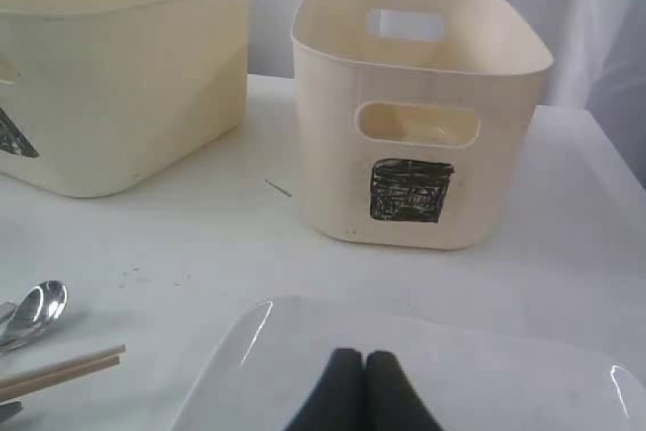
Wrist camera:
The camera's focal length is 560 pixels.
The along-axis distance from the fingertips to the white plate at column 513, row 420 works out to 162 millimetres.
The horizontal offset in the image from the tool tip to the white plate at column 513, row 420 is 88 millimetres to the right.
